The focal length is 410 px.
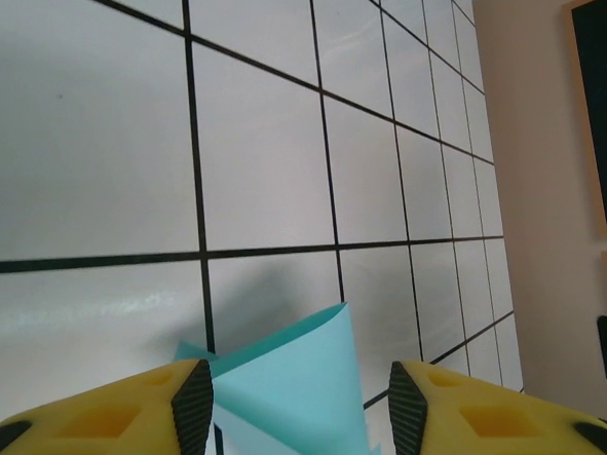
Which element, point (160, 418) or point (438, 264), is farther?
point (438, 264)

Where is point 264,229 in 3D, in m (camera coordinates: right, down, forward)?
(-0.020, 0.001, 0.207)

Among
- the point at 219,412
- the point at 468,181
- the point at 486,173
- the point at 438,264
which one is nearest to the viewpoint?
the point at 219,412

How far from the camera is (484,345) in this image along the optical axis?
44.1 centimetres

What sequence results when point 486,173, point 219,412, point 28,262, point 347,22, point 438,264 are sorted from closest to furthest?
1. point 28,262
2. point 219,412
3. point 347,22
4. point 438,264
5. point 486,173

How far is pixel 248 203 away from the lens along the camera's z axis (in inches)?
7.88

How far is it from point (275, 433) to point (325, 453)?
0.03 metres

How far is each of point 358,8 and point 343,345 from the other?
26.5 cm

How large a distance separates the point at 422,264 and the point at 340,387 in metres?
0.19

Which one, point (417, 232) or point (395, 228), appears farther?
point (417, 232)

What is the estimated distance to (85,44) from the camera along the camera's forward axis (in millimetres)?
147

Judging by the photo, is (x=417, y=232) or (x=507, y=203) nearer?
(x=417, y=232)

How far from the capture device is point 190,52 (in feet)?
0.60

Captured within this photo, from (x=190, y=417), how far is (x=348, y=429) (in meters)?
0.12

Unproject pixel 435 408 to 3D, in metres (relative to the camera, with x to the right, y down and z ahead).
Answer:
(0.022, 0.031, 0.069)

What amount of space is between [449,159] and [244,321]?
32.6 cm

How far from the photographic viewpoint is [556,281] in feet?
1.84

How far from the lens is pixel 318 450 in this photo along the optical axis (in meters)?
0.17

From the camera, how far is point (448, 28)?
0.49 meters

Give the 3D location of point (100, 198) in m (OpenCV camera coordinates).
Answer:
(-0.073, -0.010, 0.144)

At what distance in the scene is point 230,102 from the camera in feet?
0.66

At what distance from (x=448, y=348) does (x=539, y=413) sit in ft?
1.06

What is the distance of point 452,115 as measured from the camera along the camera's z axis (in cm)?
45.8
